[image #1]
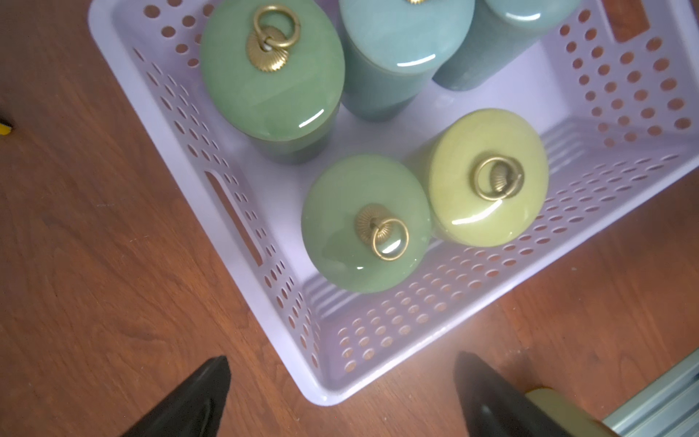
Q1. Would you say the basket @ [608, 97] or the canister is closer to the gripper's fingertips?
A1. The canister.

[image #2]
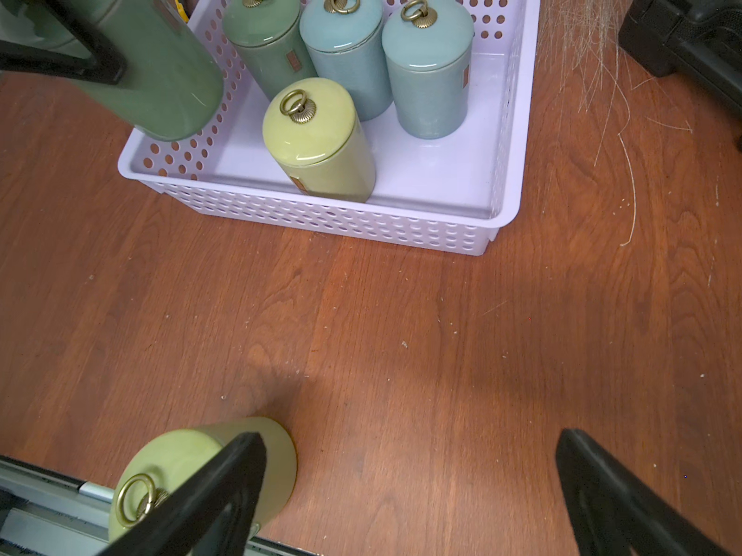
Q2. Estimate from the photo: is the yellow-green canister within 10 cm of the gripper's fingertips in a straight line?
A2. No.

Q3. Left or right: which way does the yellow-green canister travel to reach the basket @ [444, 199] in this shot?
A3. Right.

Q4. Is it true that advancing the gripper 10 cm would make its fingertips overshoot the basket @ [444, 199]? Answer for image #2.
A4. No.

